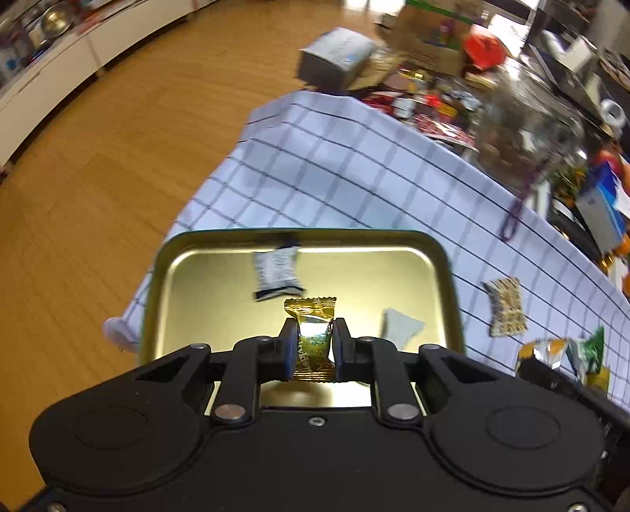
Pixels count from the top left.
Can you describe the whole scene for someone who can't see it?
A black two-jawed gripper holds a shiny gold wrapped item above a rectangular gold tray containing a couple of other small packets. The tray sits on a table with a white and blue checked cloth, with more wrapped items and clutter to the right. A wooden floor and white cabinets are visible on the left.

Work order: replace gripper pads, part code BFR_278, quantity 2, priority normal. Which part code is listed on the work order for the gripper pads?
BFR_278

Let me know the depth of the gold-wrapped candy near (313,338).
Maybe 14.3 cm.

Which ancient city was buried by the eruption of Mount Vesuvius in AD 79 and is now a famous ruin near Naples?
Pompeii

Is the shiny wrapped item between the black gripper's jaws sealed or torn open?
Sealed

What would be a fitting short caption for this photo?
Robot gripper picking up a wrapped treat

